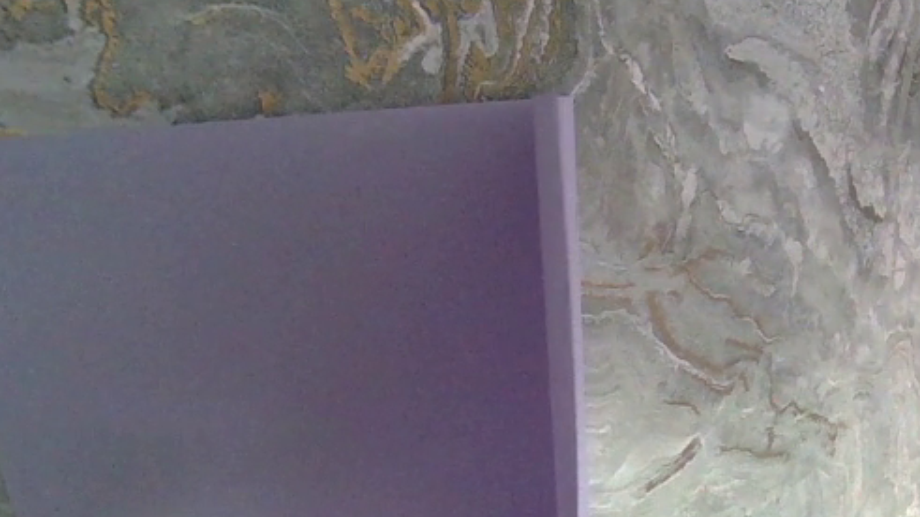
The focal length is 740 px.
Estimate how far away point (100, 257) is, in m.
0.085
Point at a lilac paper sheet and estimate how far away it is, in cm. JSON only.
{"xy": [257, 341], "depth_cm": 9.8}
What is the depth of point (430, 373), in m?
0.118
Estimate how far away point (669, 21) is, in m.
0.155
